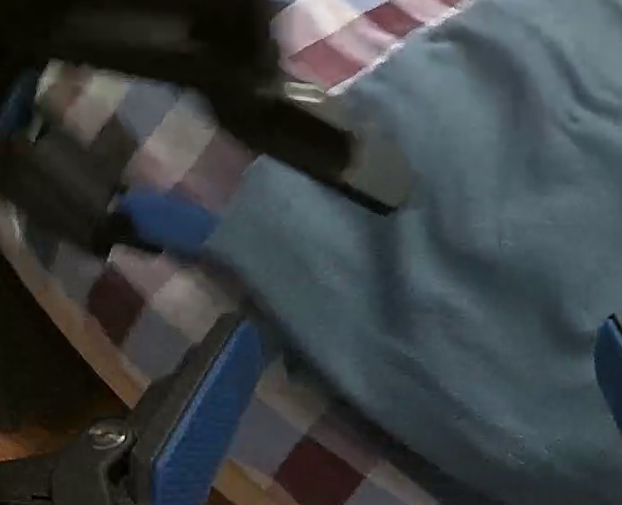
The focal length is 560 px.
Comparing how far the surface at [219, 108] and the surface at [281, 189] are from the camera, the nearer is the surface at [219, 108].
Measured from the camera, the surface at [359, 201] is 0.133 meters away.
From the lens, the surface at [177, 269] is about 0.211 meters away.
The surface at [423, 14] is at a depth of 0.257 meters.
